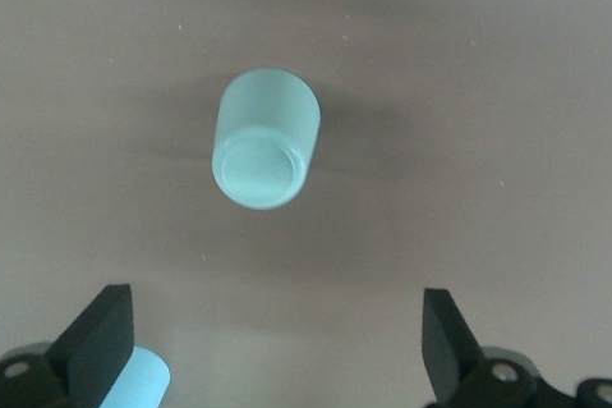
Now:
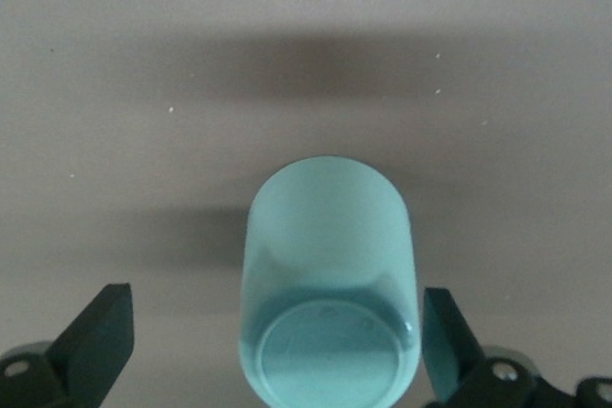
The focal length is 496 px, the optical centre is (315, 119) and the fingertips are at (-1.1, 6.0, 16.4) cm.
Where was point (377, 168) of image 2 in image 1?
[309, 84]
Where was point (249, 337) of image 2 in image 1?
[218, 154]
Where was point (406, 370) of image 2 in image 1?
[297, 180]
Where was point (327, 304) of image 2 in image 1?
[261, 143]
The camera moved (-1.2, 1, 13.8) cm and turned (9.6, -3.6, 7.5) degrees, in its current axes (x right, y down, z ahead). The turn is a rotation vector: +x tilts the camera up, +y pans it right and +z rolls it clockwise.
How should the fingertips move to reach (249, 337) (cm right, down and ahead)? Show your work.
Match in image 1: (218, 154)
Lens distortion: small
Corrected for the turn = (218, 154) rotated by (-9.6, 3.6, -7.5) degrees = (259, 249)
Parallax in y = 249 - 337 = -88 px
Pixels from centre = 249 - 119 = 130 px
Depth = (focal length · move down - pixels from centre · move ahead) / parallax = (496 · 1 - 130 · 13.8) / (-88) = (496 - 1794) / (-88) = -1298 / (-88) = 14.8 cm
Right of the camera = (x - centre x) · depth / focal length = (249 - 315) · 14.8 / 496 = -2.0 cm
Down from the camera = (y - centre y) · depth / focal length = (337 - 119) · 14.8 / 496 = 6.5 cm
Offset = (right, down, depth) - fingertips = (-2.0, 6.5, 14.8) - (-1.1, 6.0, 16.4) = (-0.9, 0.5, -1.6) cm
If I closed now, would that point be between the fingertips? yes
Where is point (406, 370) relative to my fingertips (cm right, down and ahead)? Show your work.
Match in image 1: (297, 180)
Lens distortion: small
Corrected for the turn = (297, 180) rotated by (-9.6, 3.6, -7.5) degrees = (342, 267)
Parallax in y = 267 - 370 = -103 px
Pixels from centre = 267 - 119 = 148 px
Depth = (focal length · move down - pixels from centre · move ahead) / parallax = (496 · 1 - 148 · 13.8) / (-103) = (496 - 2042.4) / (-103) = -1546.4 / (-103) = 15.0 cm
Right of the camera = (x - centre x) · depth / focal length = (406 - 315) · 15.0 / 496 = 2.8 cm
Down from the camera = (y - centre y) · depth / focal length = (370 - 119) · 15.0 / 496 = 7.6 cm
Offset = (right, down, depth) - fingertips = (2.8, 7.6, 15.0) - (-1.1, 6.0, 16.4) = (3.9, 1.6, -1.4) cm
If I closed now, would that point be between the fingertips? maybe
